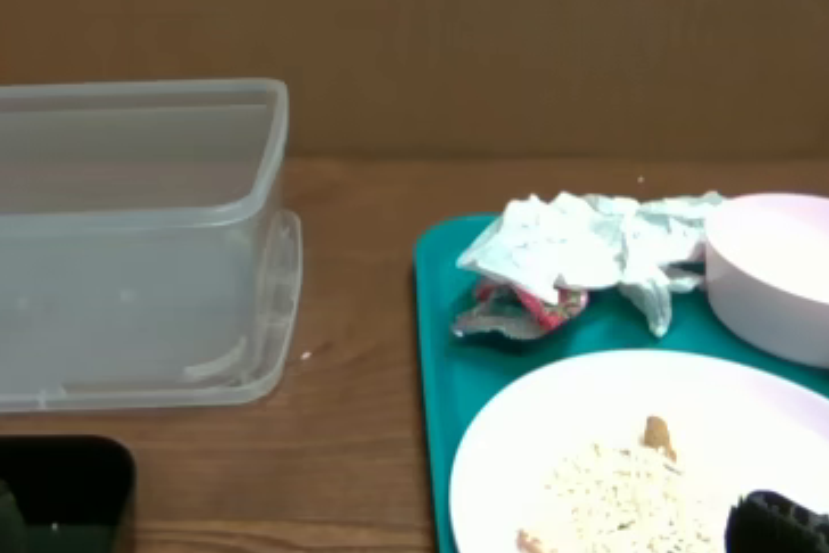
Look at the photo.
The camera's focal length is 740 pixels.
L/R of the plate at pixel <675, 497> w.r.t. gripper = Right
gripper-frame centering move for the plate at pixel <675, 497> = Right by 11.8cm, then down by 14.1cm
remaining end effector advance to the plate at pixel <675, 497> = 15.1cm
